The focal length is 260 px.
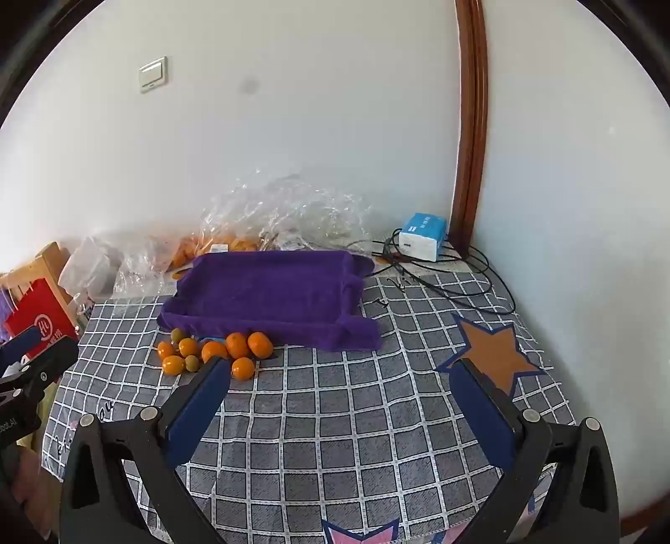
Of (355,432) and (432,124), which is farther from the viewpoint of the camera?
(432,124)

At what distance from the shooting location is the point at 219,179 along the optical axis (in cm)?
56.3

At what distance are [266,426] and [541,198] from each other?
58.7 centimetres

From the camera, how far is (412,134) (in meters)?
0.54

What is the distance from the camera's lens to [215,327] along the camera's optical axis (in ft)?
1.22

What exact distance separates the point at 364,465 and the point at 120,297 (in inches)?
23.48

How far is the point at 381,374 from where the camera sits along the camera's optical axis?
330 millimetres

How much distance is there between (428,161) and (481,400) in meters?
0.65

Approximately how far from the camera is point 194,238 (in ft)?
1.89

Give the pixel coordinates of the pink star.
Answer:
(342, 538)

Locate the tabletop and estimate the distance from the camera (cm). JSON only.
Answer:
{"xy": [335, 439], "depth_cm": 25.9}

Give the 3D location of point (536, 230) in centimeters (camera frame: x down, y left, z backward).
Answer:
(-10.7, -38.5, -39.1)

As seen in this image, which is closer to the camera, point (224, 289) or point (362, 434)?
point (362, 434)

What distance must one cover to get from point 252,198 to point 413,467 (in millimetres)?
605

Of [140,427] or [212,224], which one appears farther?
[212,224]

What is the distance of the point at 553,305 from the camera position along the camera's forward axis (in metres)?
0.36

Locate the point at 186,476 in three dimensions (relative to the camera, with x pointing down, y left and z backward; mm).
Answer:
(228, 184, -203)

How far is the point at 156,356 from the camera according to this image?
0.34 m

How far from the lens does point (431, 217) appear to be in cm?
60.3
